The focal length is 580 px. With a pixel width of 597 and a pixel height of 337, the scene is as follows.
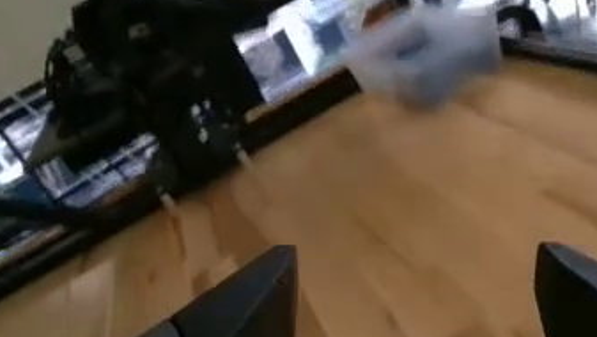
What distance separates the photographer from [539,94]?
1.690 ft

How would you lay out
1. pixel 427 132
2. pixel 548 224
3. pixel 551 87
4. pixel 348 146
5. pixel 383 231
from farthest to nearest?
pixel 348 146 > pixel 427 132 > pixel 551 87 > pixel 383 231 > pixel 548 224

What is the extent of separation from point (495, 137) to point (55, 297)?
50.0 cm

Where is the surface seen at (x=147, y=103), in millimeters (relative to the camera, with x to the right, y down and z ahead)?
(-176, -77, 713)

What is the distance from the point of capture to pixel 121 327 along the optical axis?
0.532 meters

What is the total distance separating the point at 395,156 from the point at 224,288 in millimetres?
474

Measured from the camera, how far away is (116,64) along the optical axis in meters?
0.694

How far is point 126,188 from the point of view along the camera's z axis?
0.808 metres

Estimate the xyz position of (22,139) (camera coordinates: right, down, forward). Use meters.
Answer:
(-1.489, -0.160, 3.332)

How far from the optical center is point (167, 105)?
72.4 centimetres

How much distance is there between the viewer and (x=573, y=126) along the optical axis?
0.443 meters

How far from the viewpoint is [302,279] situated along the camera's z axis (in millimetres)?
454

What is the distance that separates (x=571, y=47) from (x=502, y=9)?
0.127 metres

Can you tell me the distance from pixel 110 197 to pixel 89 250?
87 mm

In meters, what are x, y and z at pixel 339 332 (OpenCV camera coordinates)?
(0.028, 0.108, 0.379)

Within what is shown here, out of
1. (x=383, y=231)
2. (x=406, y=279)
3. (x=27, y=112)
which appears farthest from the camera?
(x=27, y=112)

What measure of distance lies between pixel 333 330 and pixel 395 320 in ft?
0.150

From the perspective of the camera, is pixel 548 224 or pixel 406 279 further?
pixel 406 279

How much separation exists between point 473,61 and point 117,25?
39.0 cm

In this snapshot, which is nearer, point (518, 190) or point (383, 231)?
point (518, 190)

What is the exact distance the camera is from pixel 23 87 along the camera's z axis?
3211mm

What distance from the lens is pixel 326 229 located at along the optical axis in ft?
1.639

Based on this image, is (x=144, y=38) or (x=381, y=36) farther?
(x=381, y=36)
